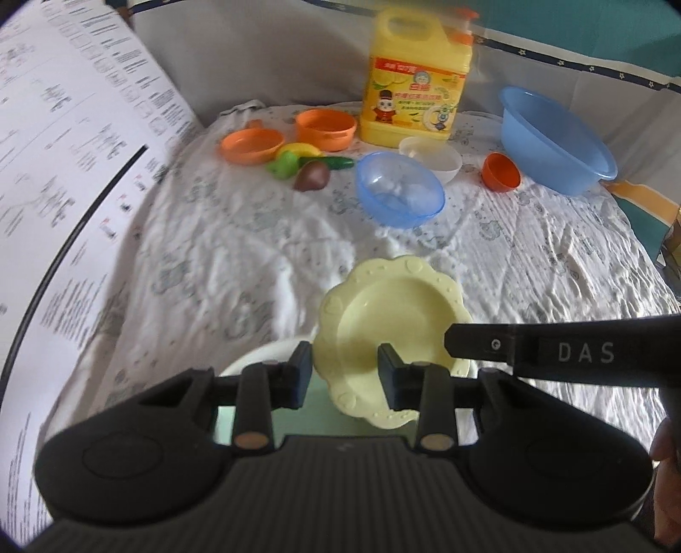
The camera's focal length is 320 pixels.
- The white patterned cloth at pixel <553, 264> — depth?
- 35.6 centimetres
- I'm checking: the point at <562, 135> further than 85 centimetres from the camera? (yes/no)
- no
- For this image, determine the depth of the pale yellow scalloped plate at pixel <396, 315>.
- 17.6 centimetres
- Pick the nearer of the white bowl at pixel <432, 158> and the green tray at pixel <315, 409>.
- the green tray
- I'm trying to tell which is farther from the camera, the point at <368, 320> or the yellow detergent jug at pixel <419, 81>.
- the yellow detergent jug at pixel <419, 81>
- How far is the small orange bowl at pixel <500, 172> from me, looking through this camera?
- 44.2 centimetres
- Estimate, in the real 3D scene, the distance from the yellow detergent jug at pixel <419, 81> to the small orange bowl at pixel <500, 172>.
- 19.1 centimetres
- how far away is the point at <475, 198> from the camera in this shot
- 41.9 centimetres
